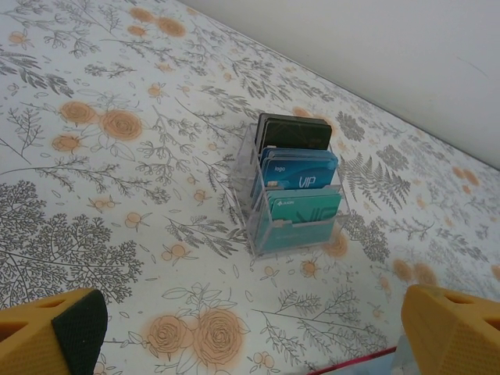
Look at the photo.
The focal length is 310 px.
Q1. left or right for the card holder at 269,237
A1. right

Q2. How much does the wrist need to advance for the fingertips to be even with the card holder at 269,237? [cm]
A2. around 17.1 centimeters

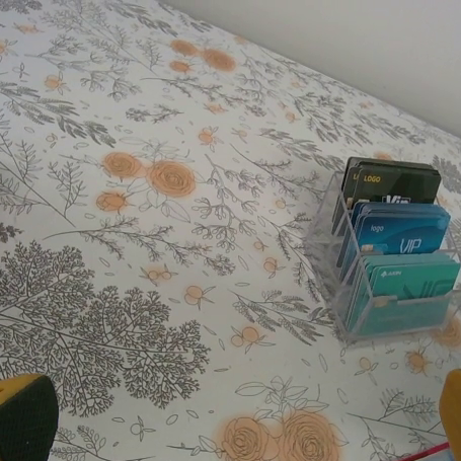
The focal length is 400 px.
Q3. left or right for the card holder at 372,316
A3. right

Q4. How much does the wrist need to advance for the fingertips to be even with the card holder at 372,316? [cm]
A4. around 16.8 centimeters

